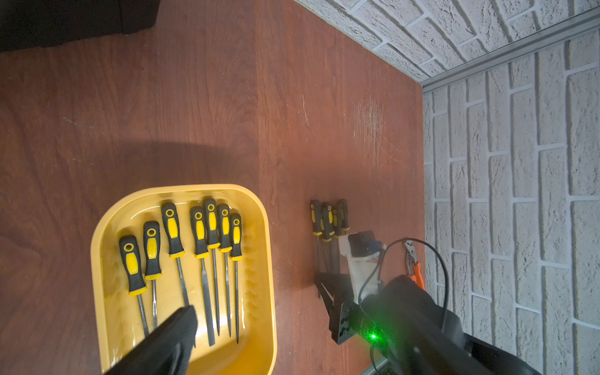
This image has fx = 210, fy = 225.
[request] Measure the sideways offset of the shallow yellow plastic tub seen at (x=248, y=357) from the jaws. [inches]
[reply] left 2.5
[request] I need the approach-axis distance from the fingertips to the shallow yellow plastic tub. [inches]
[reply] 3.8
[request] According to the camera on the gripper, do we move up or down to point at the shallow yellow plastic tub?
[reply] down
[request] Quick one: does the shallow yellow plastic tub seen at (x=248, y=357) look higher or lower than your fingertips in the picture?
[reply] lower
